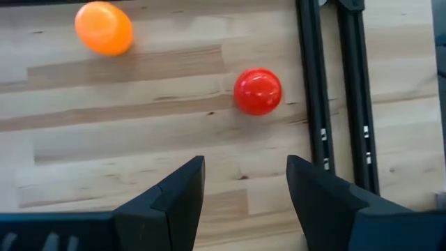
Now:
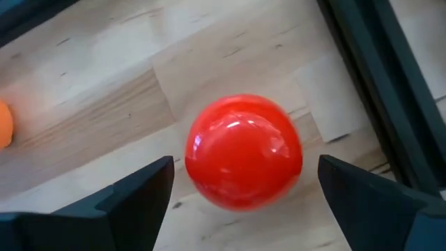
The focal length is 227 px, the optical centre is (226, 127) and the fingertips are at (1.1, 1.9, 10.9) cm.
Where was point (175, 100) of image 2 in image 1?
[228, 62]
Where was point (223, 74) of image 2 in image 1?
[252, 59]
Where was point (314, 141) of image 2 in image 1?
[282, 101]
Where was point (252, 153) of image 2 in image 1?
[266, 89]
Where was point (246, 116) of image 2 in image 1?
[267, 75]
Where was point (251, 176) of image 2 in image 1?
[263, 98]
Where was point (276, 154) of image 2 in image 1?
[273, 93]
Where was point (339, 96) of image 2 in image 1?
[297, 86]
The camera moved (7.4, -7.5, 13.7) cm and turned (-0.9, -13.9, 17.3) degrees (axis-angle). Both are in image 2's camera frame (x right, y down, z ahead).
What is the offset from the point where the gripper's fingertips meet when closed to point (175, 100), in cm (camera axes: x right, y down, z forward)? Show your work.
In image 1: (228, 62)
Lens distortion: small
Corrected for the turn = (228, 62) rotated by (0.9, 13.9, -17.3) degrees = (263, 51)
Disparity in x = 263 - 175 = 88 px
Pixels from centre = 263 - 226 = 37 px
Depth = (focal length * move right - pixels from centre * move ahead) / disparity = (227 * 7.4 - 37 * 13.7) / 88 = (1679.8 - 506.9) / 88 = 1172.9 / 88 = 13.3 cm
Right of the camera = (x - centre x) * depth / focal length = (175 - 226) * 13.3 / 227 = -3.0 cm
Down from the camera = (y - centre y) * depth / focal length = (100 - 127) * 13.3 / 227 = -1.6 cm
Offset = (right, down, depth) - fingertips = (-3.0, -1.6, 13.3) - (1.1, 1.9, 10.9) = (-4.1, -3.5, 2.4) cm
Between the fingers? no
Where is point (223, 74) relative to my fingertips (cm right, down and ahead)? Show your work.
In image 1: (252, 59)
Lens distortion: small
Corrected for the turn = (252, 59) rotated by (0.9, 13.9, -17.3) degrees = (286, 38)
Disparity in x = 286 - 223 = 63 px
Pixels from centre = 286 - 226 = 60 px
Depth = (focal length * move right - pixels from centre * move ahead) / disparity = (227 * 7.4 - 60 * 13.7) / 63 = (1679.8 - 822) / 63 = 857.8 / 63 = 13.6 cm
Right of the camera = (x - centre x) * depth / focal length = (223 - 226) * 13.6 / 227 = -0.2 cm
Down from the camera = (y - centre y) * depth / focal length = (74 - 127) * 13.6 / 227 = -3.2 cm
Offset = (right, down, depth) - fingertips = (-0.2, -3.2, 13.6) - (1.1, 1.9, 10.9) = (-1.3, -5.1, 2.7) cm
Between the fingers? no
